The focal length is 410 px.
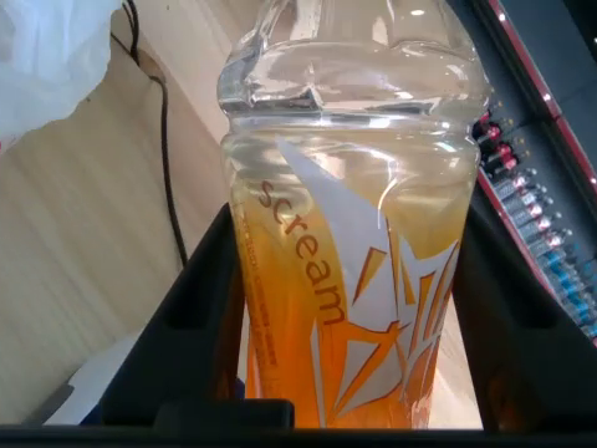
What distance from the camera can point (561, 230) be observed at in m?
1.682

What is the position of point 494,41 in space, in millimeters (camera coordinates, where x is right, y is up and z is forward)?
(856, 795, 1717)

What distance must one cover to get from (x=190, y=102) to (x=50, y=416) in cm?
37.3

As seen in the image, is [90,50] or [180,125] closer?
[90,50]

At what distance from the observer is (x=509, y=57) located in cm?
170.3

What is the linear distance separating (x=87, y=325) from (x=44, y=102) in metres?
0.104

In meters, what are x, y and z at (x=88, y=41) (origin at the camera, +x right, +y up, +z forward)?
(-0.096, 0.084, 0.191)

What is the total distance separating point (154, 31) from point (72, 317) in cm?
37.5

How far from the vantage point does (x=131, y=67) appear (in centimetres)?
40.7

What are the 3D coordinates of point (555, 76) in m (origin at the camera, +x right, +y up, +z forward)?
(1.120, 0.643, 1.701)

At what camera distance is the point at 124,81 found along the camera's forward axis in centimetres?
38.6

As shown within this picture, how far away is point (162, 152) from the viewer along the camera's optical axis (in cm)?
37.1

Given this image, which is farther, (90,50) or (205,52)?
(205,52)

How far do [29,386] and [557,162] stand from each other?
83.04 inches

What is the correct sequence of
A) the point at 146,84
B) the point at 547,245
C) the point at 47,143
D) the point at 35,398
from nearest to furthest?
the point at 35,398
the point at 47,143
the point at 146,84
the point at 547,245

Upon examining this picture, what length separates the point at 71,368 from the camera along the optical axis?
0.184 metres

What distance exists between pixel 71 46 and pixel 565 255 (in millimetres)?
1987

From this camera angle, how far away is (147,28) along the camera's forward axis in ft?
1.524

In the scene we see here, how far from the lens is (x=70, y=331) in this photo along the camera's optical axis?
0.633 ft

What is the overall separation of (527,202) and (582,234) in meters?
0.421

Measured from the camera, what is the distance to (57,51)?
0.576 ft

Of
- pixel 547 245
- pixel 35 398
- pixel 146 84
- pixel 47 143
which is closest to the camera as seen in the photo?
pixel 35 398

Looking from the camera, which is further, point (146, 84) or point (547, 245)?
point (547, 245)
